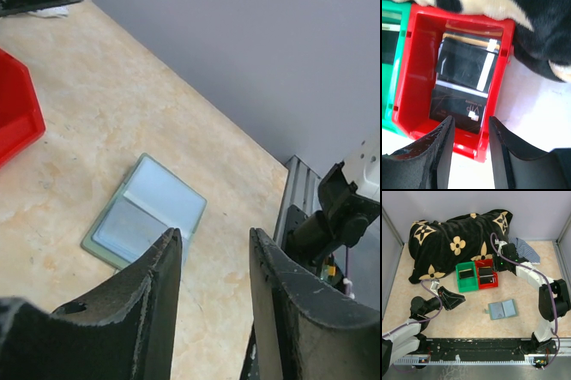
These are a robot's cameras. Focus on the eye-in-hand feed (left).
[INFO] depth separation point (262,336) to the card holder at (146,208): 12.6 inches
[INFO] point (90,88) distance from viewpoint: 21.1 inches
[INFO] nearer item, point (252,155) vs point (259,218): point (259,218)
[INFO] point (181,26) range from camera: 30.3 inches
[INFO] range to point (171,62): 31.9 inches
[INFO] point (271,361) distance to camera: 3.5 inches
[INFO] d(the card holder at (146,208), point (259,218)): 8.6 inches
